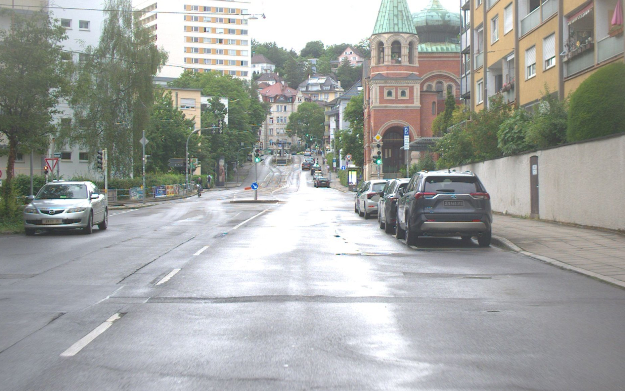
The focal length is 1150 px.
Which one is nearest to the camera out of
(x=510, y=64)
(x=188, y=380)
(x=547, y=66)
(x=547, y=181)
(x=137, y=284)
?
(x=188, y=380)

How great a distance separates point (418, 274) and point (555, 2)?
112 ft

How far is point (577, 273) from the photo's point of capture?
19.1 metres

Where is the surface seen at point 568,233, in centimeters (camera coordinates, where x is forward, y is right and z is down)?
(2673, 594, 88)

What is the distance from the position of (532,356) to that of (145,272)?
375 inches

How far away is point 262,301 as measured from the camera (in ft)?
46.7

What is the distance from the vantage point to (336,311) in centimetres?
1314

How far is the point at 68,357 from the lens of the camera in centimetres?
989

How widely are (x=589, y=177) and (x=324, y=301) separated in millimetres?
17151

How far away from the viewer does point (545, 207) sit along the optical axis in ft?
116

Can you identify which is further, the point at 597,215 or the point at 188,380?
the point at 597,215

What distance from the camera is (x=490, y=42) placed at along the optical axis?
6803cm

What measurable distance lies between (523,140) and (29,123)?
1584 cm

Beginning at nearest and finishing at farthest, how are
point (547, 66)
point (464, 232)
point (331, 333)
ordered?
point (331, 333)
point (464, 232)
point (547, 66)

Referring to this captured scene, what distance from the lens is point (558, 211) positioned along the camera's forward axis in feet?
110

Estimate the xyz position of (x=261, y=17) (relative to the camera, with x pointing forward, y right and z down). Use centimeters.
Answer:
(5538, -244, -852)

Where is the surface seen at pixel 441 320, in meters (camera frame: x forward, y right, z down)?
(12.55, 1.41, 1.36)

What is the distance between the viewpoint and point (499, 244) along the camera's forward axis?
26.3m

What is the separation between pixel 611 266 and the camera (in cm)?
1946

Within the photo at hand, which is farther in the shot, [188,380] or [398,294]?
[398,294]

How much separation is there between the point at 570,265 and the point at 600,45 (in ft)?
73.9

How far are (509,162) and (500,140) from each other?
4.82 feet
